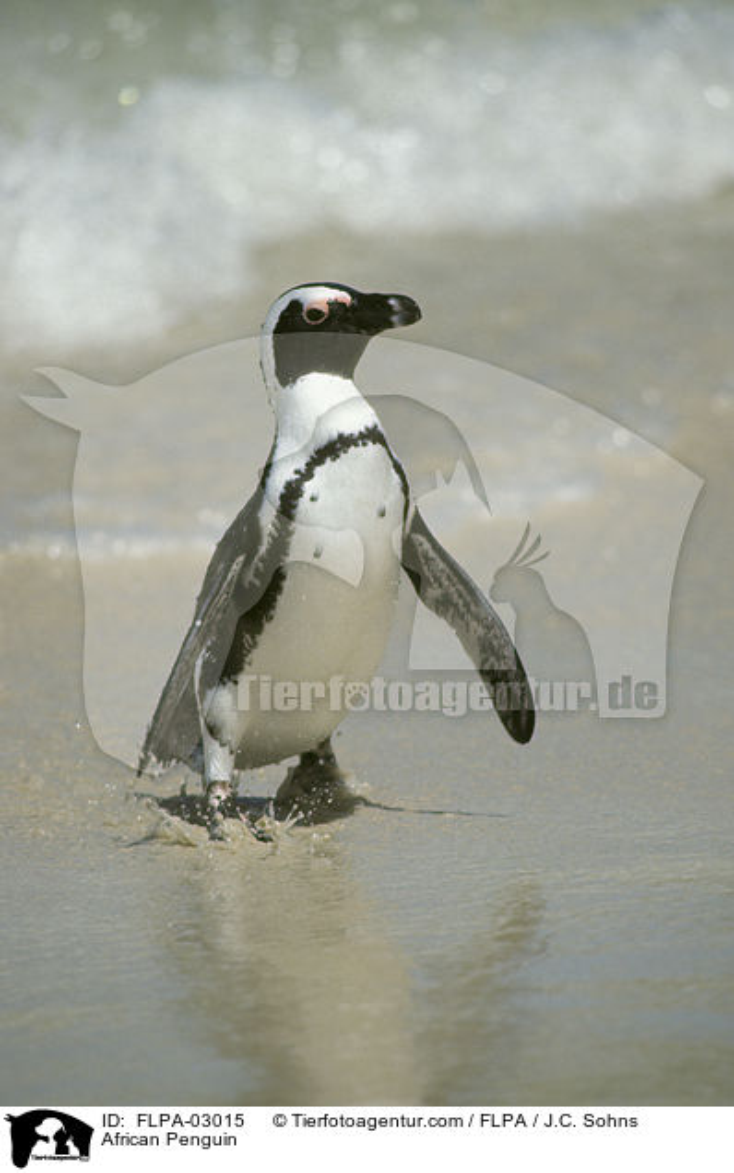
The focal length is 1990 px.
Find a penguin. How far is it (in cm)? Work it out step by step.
Position in the image: (316, 570)
Edge pixels: (222, 836), (371, 294)
Size in pixels = √((371 − 222)² + (836 − 294)²) = 562 px
Physical size ≈ 54.0 cm
Distance from the camera = focal length × physical size / size in pixels = 1990 × 54.0 / 562 = 191.2 cm
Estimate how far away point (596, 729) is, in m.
2.313
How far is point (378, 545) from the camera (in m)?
1.900
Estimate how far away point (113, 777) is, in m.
2.168
